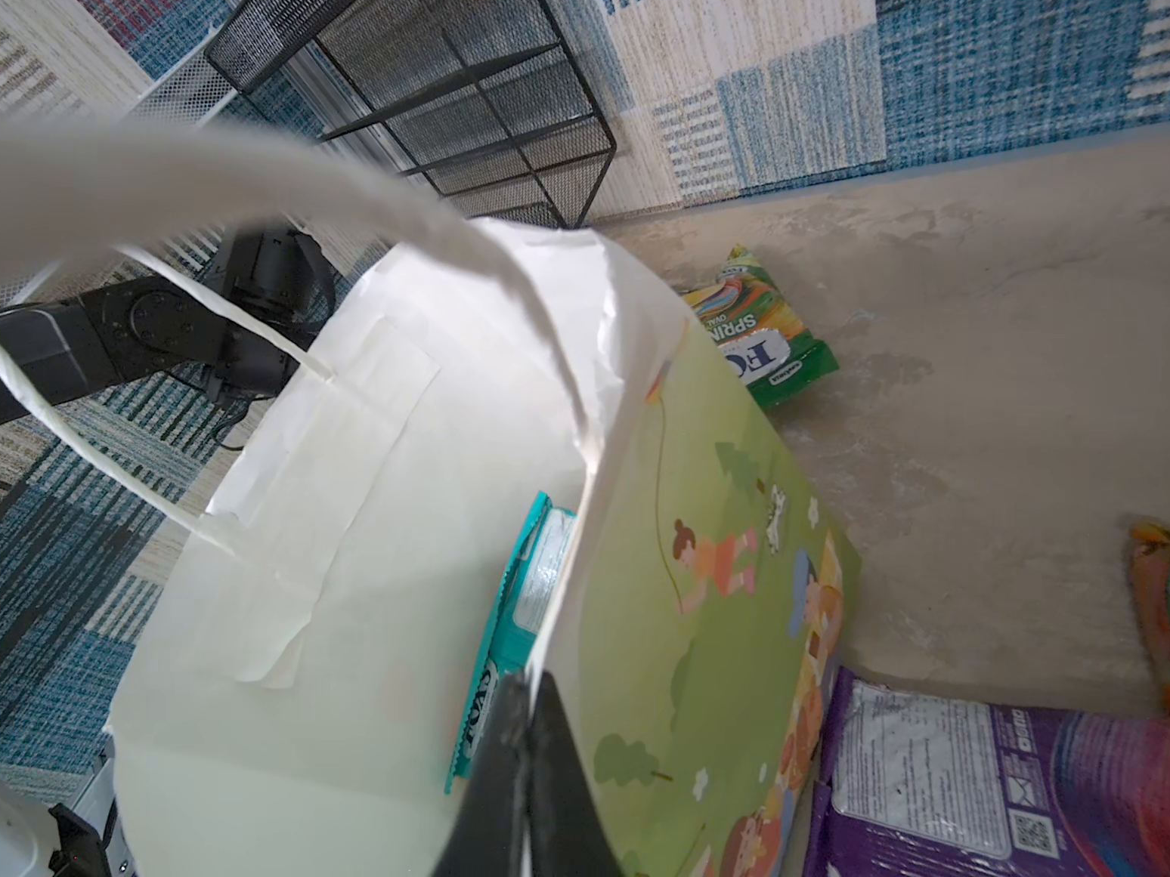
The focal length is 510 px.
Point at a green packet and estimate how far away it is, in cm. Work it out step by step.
Position in the image: (777, 359)
Edge pixels: (718, 276), (803, 388)
Size in the image = √((803 - 718)² + (388 - 276)²) = 141 px
Real size ≈ 10.8 cm
Depth = focal length × real size / size in the image = 510 × 10.8 / 141 = 39.1 cm
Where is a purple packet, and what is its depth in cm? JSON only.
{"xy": [958, 787], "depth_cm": 20.9}
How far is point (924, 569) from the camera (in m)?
0.278
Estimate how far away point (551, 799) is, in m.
0.065
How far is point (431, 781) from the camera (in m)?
0.239
